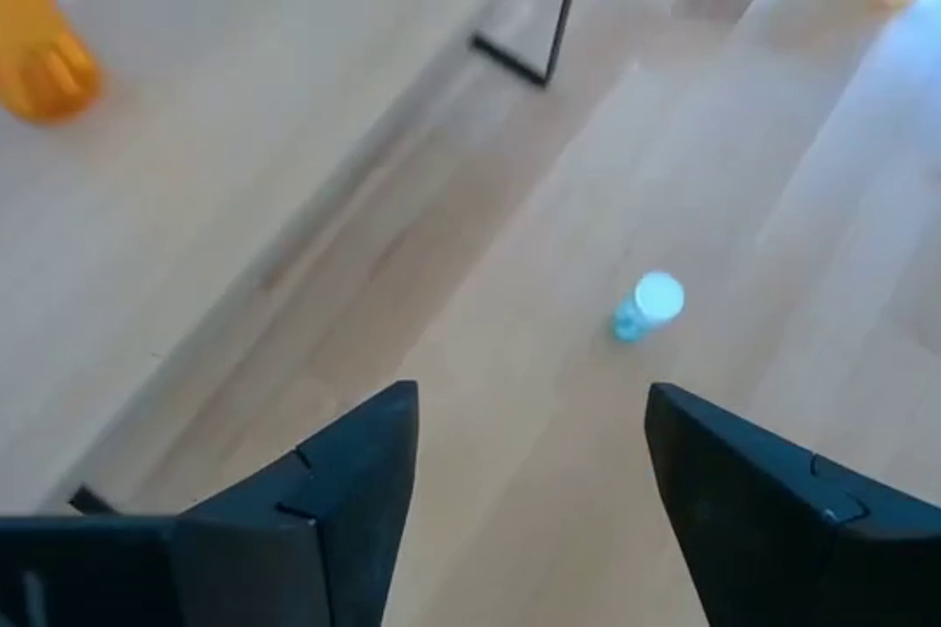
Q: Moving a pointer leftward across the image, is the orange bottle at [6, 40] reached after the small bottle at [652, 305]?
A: yes
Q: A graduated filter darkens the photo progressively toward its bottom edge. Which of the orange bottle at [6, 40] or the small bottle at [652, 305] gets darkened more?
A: the small bottle
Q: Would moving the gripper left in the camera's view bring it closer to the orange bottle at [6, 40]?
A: yes
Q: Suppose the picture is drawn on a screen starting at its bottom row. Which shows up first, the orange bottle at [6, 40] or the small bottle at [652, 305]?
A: the small bottle
